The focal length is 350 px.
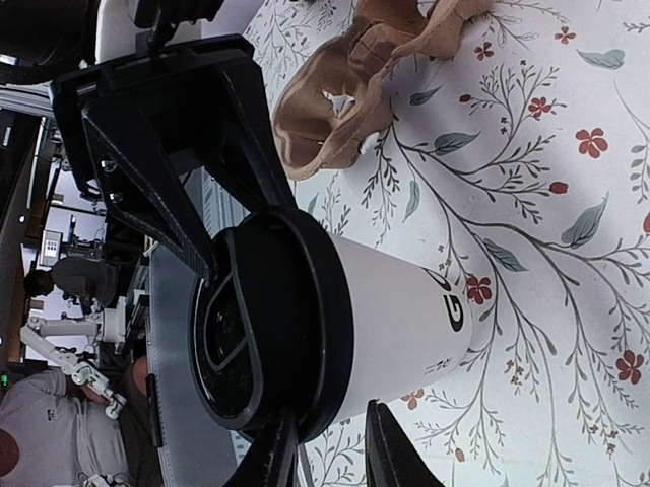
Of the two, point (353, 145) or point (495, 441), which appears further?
point (353, 145)

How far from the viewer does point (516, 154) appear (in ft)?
0.528

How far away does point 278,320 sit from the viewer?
3.92 inches

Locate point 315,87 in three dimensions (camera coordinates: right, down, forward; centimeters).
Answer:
(-0.9, -12.4, 26.1)

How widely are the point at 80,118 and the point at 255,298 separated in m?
0.114

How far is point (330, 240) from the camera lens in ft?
0.380

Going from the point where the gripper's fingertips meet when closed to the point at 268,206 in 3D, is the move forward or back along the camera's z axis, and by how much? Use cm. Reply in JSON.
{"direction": "forward", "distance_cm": 3.3}

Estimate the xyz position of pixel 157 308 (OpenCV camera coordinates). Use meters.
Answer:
(-0.358, 0.144, 0.668)

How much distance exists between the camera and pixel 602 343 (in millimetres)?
114

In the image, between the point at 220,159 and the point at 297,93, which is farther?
the point at 297,93

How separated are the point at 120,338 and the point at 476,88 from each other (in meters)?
1.085

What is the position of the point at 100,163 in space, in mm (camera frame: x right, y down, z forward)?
(-96, -33, 123)

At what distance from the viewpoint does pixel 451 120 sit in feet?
0.643

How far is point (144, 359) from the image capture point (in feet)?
2.471

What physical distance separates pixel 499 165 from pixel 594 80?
0.073 metres

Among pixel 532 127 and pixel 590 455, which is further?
pixel 532 127

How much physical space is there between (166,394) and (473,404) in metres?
0.595

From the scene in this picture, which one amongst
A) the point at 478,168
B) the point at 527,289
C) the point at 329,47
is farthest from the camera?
the point at 329,47

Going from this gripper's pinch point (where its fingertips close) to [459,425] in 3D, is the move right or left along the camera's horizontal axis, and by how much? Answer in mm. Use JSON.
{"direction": "right", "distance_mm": 70}

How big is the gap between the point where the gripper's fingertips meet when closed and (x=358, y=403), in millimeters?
19

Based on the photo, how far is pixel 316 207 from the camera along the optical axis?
28.7 cm

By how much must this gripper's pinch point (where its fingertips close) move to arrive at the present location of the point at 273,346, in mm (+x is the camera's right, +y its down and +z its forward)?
(-17, -22, 3)

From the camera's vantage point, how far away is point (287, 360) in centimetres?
9.7

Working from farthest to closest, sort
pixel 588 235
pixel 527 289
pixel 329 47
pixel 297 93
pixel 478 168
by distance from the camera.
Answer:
pixel 297 93
pixel 329 47
pixel 478 168
pixel 527 289
pixel 588 235

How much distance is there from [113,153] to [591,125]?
20.9 cm

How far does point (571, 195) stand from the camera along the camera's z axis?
0.136 m
